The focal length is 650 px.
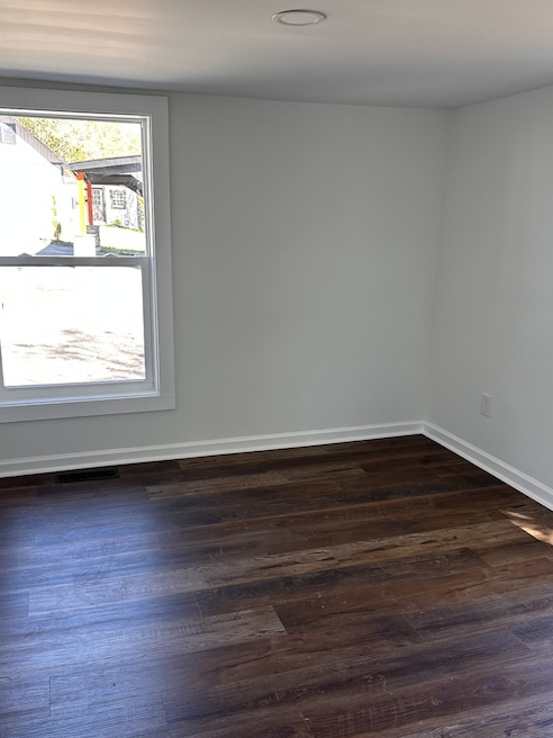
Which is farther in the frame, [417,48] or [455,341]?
[455,341]

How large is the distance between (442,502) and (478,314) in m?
1.24

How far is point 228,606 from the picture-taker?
2.60 m

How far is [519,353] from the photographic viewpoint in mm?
3761

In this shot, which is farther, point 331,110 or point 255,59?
point 331,110

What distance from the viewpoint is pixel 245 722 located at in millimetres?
1996

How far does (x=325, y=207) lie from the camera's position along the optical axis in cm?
421

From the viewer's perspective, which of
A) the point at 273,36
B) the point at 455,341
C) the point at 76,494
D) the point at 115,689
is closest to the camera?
the point at 115,689

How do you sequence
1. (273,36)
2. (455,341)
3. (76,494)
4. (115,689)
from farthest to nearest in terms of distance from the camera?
(455,341), (76,494), (273,36), (115,689)

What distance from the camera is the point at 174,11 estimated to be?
7.24 ft

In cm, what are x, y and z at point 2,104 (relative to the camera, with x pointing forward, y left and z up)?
(347, 143, 138)

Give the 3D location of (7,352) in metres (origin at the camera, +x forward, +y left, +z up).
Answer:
(3.82, 1.57, 0.09)

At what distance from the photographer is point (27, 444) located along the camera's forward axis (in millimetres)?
3865

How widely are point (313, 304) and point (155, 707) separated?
278cm

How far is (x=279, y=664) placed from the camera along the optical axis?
89.5 inches

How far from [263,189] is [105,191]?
94 centimetres

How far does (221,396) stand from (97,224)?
4.23 ft

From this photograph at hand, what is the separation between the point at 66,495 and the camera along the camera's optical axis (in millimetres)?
3593

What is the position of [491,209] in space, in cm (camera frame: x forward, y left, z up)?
(399, -129, 95)

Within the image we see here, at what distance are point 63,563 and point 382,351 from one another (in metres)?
2.57

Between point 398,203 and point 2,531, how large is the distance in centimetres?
310

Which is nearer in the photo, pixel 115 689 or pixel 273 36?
pixel 115 689

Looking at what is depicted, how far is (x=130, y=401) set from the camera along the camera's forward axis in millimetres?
4023
